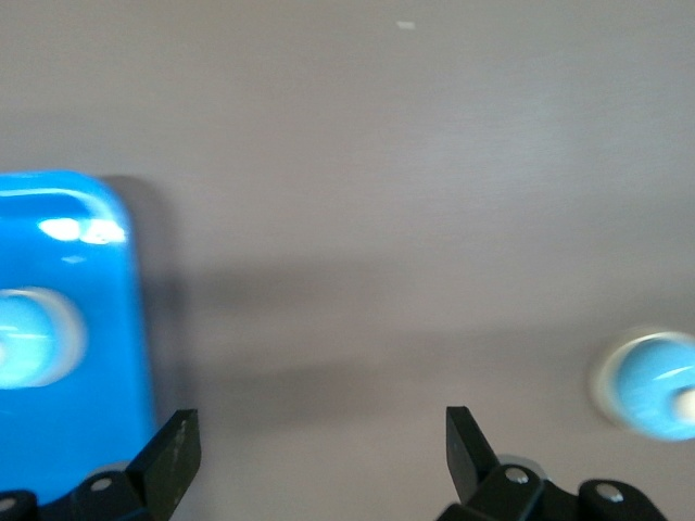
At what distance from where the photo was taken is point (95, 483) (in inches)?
4.03

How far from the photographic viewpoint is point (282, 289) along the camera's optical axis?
269 millimetres

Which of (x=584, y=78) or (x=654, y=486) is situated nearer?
(x=584, y=78)

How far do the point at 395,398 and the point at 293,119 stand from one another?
0.617 feet

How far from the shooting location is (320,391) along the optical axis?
0.898 ft

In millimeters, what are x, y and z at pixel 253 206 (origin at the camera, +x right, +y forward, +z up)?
(-61, 265, 35)

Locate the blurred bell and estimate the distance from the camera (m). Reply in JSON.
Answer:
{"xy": [27, 338], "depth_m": 0.245}

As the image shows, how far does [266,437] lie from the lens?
0.279 metres

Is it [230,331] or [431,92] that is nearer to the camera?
[431,92]

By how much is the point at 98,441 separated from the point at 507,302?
0.288 m

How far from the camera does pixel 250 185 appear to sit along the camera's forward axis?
26.3 cm

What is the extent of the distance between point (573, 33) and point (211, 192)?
23.9cm

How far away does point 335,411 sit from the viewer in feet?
0.901

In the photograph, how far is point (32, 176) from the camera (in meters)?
0.232

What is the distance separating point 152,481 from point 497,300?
0.212 metres

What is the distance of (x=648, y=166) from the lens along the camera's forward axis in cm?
25.0

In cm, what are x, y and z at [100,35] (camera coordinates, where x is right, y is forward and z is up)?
(-15.6, 26.0, 14.2)
